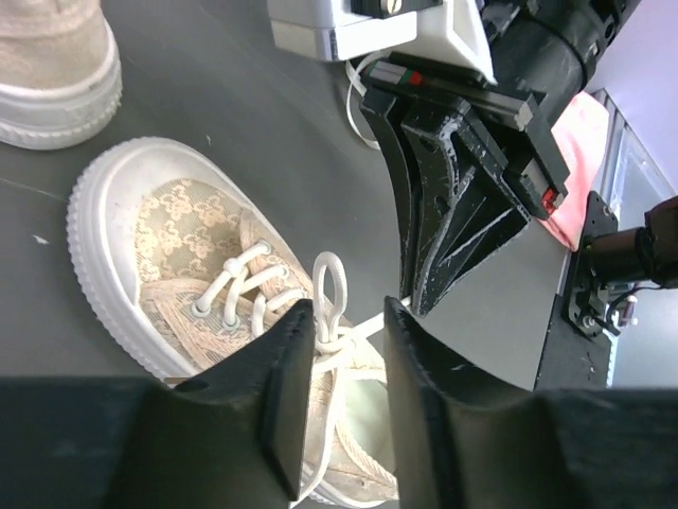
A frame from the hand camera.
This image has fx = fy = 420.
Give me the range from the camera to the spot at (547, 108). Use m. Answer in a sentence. From the lens, the spot at (547, 108) is about 0.178 m away.
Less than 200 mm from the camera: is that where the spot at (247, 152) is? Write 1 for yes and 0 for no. 0
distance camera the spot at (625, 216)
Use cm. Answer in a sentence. The camera is separated from the spot at (625, 216) by 60.7 cm.
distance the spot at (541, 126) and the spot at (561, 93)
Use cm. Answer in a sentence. The vector from the spot at (541, 126) to the spot at (561, 93) has a length of 2.3 cm.
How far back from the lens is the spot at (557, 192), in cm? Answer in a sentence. Relative to the camera, the spot at (557, 192) sits at a depth of 20.2 cm.
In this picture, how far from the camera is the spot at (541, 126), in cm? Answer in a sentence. Seen from the camera, the spot at (541, 126) lies at a depth of 17.1 cm.
